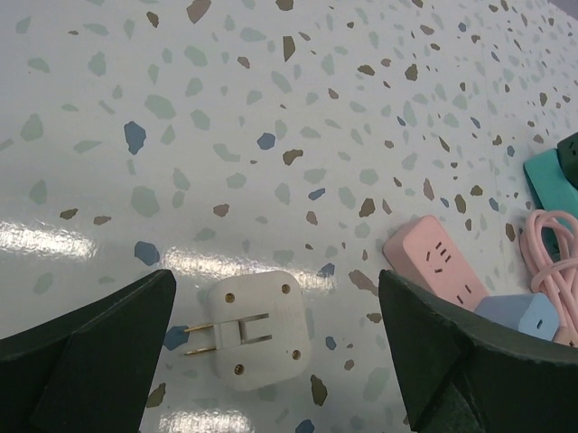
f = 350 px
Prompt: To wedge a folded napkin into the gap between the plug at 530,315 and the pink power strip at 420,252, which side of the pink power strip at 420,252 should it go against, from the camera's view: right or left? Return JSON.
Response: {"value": "right"}

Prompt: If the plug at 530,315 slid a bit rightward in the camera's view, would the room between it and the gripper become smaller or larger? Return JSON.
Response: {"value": "larger"}

